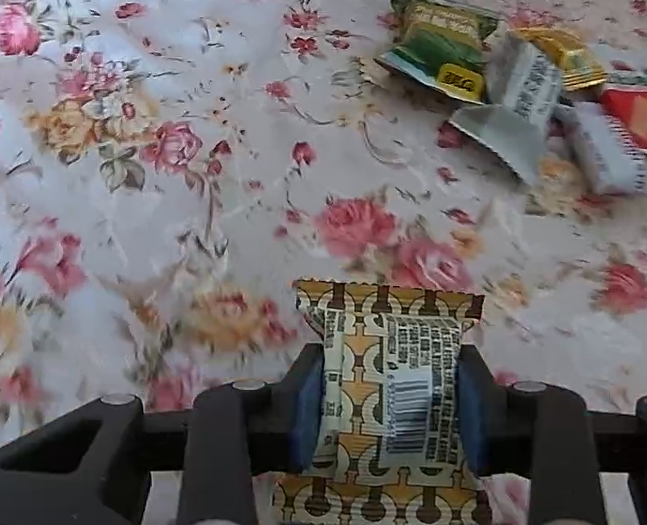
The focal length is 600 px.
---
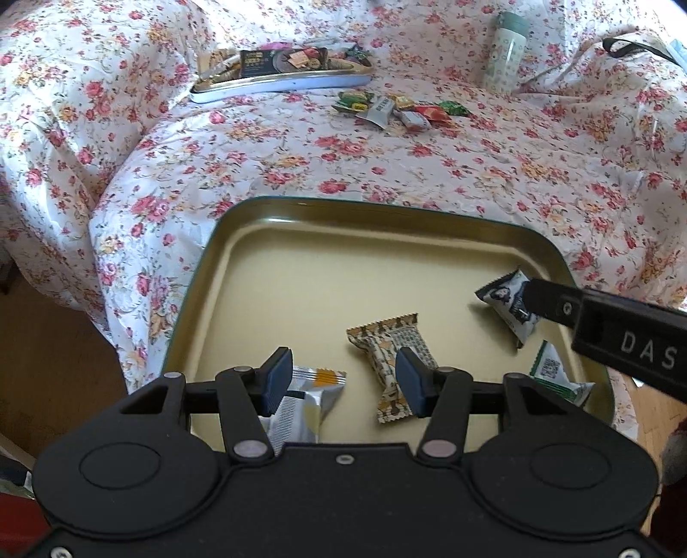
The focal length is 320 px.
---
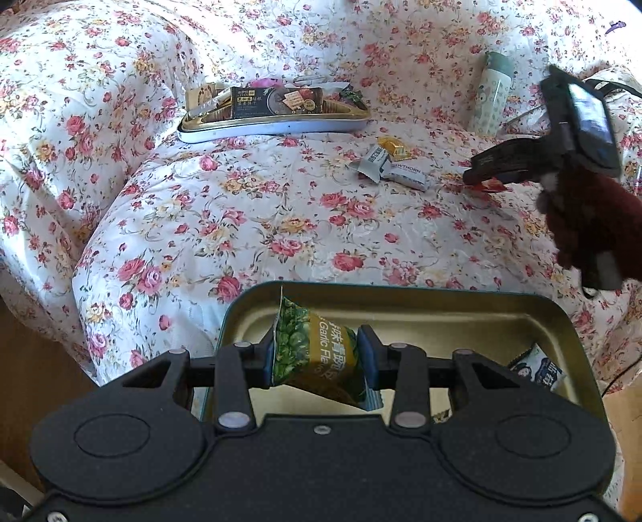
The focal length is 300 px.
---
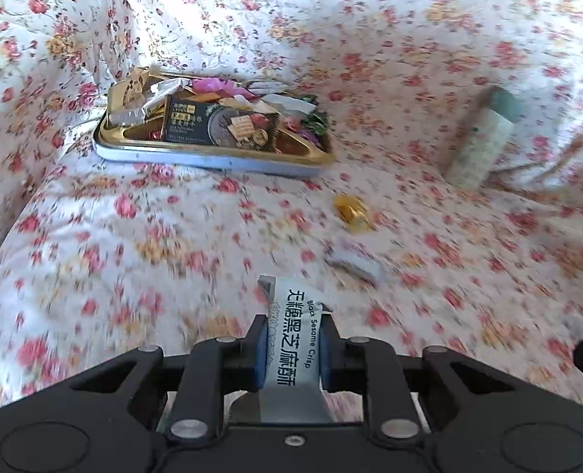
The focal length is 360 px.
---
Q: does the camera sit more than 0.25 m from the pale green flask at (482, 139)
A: Yep.
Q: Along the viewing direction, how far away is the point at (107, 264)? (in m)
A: About 0.294 m.
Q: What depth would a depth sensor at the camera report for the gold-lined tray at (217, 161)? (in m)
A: About 0.405 m.
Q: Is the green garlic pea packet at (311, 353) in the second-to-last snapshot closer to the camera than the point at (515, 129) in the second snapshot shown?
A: Yep.
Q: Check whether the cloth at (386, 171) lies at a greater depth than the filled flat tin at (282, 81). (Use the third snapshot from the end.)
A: Nope.
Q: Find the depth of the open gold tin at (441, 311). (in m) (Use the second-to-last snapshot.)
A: About 0.237 m.
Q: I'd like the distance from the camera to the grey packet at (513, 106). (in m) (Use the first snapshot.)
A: About 0.224 m.
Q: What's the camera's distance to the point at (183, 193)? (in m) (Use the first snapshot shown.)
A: About 0.205 m.
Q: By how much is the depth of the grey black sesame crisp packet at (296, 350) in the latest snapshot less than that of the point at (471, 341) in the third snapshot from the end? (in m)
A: 0.107 m.
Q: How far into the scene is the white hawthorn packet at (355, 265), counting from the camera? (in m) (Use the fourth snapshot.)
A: About 0.355 m.
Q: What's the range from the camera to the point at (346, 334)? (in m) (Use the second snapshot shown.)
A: About 0.225 m.
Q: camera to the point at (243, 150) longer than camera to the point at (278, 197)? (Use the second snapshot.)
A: Yep.
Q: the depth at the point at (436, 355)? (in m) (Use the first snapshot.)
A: About 0.135 m.
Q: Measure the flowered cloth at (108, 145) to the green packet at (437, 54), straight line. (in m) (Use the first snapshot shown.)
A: About 0.136 m.
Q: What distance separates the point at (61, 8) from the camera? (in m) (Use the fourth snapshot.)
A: About 0.285 m.
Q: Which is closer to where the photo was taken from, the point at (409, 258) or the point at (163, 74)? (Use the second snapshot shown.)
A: The point at (409, 258).
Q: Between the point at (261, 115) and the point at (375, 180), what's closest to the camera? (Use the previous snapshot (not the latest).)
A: The point at (375, 180).
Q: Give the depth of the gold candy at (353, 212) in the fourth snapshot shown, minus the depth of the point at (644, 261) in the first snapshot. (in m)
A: 0.182 m.
